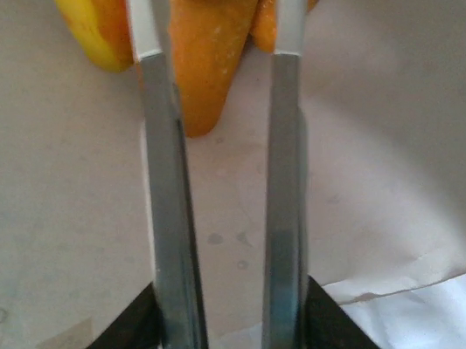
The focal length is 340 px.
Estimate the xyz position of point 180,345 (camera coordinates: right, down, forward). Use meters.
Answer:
(-0.012, 0.038, 0.074)

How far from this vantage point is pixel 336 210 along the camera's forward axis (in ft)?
0.627

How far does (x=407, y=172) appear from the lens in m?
0.169

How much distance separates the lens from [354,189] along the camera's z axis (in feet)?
0.607

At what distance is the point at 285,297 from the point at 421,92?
5.29 inches

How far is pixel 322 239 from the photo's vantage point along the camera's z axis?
0.644ft

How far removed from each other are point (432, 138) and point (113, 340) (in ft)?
0.527

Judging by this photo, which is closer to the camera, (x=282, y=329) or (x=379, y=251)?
(x=282, y=329)

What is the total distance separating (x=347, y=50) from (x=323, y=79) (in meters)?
0.019

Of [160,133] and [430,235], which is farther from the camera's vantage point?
[430,235]

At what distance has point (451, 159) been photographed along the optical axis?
0.514 ft

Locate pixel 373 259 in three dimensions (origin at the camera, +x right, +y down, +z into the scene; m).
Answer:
(0.073, 0.044, 0.179)

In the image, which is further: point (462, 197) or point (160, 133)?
point (462, 197)

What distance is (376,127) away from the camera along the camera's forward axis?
0.584ft

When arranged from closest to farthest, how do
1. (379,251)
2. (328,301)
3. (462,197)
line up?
(328,301) < (462,197) < (379,251)

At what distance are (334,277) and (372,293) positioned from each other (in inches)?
0.83

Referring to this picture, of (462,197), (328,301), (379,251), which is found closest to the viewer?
(328,301)

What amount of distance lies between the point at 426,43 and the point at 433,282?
4.47 inches

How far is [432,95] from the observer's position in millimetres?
162

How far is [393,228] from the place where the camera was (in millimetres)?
173

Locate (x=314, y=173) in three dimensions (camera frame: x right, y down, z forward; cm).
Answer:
(4.7, -0.1, 19.9)

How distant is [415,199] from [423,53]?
7.1 centimetres

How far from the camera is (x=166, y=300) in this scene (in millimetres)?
79
